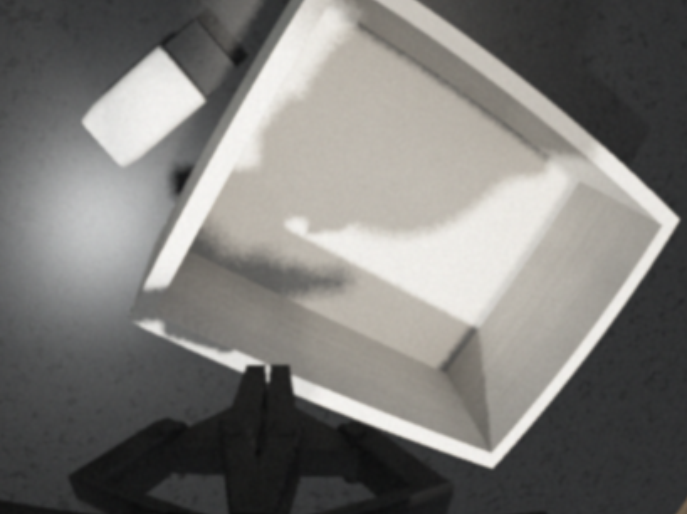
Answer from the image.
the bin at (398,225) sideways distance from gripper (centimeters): right 4.3
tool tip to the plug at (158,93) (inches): 3.6
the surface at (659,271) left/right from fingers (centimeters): right 17.8
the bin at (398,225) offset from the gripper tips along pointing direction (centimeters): 7.0
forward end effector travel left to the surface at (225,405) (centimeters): 6.1
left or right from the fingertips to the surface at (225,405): left
